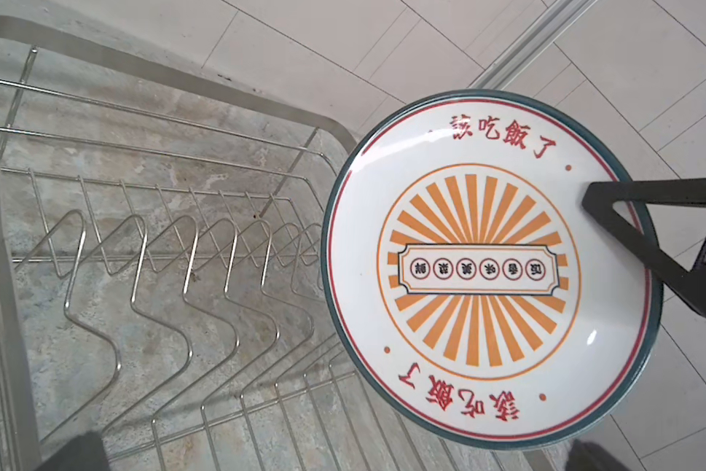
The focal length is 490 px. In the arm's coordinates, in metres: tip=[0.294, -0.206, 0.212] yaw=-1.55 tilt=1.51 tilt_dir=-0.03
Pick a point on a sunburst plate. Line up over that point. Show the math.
Sunburst plate: pixel (484, 267)
Spot straight below the gripper: below the picture
Gap right in the picture ≈ 0.129 m
Gap up in the picture ≈ 0.161 m
Picture right, in the arm's axes = (cos(yaw), sin(yaw)) = (cos(-1.55), sin(-1.55)) = (0.021, -1.000)
Picture up, in the arm's axes = (-sin(yaw), cos(yaw)) = (1.000, 0.021)
Move = gap right × picture right + gap up × picture up = 0.129 × (0.021, -1.000) + 0.161 × (1.000, 0.021) = (0.164, -0.126) m
Goal = tip + move = (0.294, -0.206) + (0.164, -0.126) = (0.458, -0.332) m
Distance to move = √(0.164² + (-0.126)²) = 0.207 m
Already lined up (within 0.02 m)? 0.207 ≥ 0.02, so no
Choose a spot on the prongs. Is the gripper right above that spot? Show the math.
Prongs: pixel (137, 278)
Spot straight below the gripper: below the picture
Gap right in the picture ≈ -0.019 m
Gap up in the picture ≈ 0.182 m
Picture right, in the arm's axes = (cos(yaw), sin(yaw)) = (cos(-1.55), sin(-1.55)) = (0.021, -1.000)
Picture up, in the arm's axes = (-sin(yaw), cos(yaw)) = (1.000, 0.021)
Move = gap right × picture right + gap up × picture up = -0.019 × (0.021, -1.000) + 0.182 × (1.000, 0.021) = (0.182, 0.023) m
Goal = tip + move = (0.294, -0.206) + (0.182, 0.023) = (0.476, -0.183) m
Distance to move = √(0.182² + 0.023²) = 0.183 m
Lined up (within 0.02 m)? 0.183 ≥ 0.02, so no
